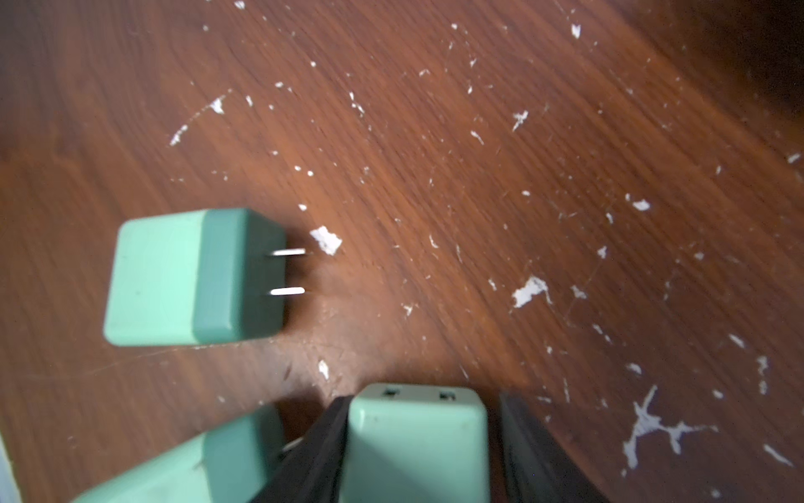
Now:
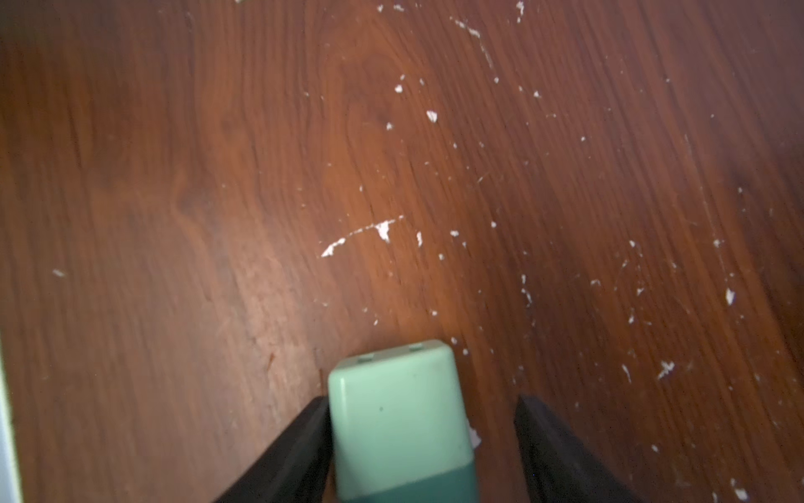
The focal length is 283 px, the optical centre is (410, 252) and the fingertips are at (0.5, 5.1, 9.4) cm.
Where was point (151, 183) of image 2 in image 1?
[35, 144]
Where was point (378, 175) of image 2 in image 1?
[204, 67]
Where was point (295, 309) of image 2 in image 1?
[158, 191]
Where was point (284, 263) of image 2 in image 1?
[142, 162]
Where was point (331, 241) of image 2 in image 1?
[176, 131]
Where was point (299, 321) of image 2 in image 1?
[163, 200]
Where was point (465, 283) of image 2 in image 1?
[298, 119]
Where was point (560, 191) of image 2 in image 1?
[369, 11]
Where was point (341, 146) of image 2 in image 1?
[169, 59]
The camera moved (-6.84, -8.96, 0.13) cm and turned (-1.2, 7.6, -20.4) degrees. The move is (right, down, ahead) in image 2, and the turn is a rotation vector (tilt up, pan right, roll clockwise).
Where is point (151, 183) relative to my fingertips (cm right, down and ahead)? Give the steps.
Match in image 1: (35, 144)
Lens distortion: small
Corrected for the turn = (35, 144) rotated by (1.2, -7.6, 20.4) degrees = (-14, -46)
Disparity in y = -46 - 183 = -229 px
Pixels from centre = -46 - 252 = -298 px
Depth = (focal length * move down - pixels from centre * move ahead) / disparity = (283 * (-8.96) - (-298) * 0.13) / (-229) = (-2535.68 - (-38.74)) / (-229) = -2496.94 / (-229) = 10.9 cm
Right of the camera ≈ -10.0 cm
Down from the camera ≈ -2.5 cm
Offset = (right, down, depth) - fingertips = (-10.0, -2.5, 10.9) - (0.5, 5.1, 9.4) = (-10.5, -7.6, 1.5) cm
Between the fingers? no
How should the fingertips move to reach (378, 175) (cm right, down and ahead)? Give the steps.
Match in image 1: (204, 67)
Lens distortion: small
Corrected for the turn = (204, 67) rotated by (1.2, -7.6, 20.4) degrees = (229, -35)
Disparity in y = -35 - 175 = -210 px
Pixels from centre = -35 - 252 = -287 px
Depth = (focal length * move down - pixels from centre * move ahead) / disparity = (283 * (-8.96) - (-287) * 0.13) / (-210) = (-2535.68 - (-37.31)) / (-210) = -2498.37 / (-210) = 11.9 cm
Right of the camera ≈ -1.3 cm
Down from the camera ≈ -3.0 cm
Offset = (right, down, depth) - fingertips = (-1.3, -3.0, 11.9) - (0.5, 5.1, 9.4) = (-1.8, -8.1, 2.5) cm
Between the fingers? no
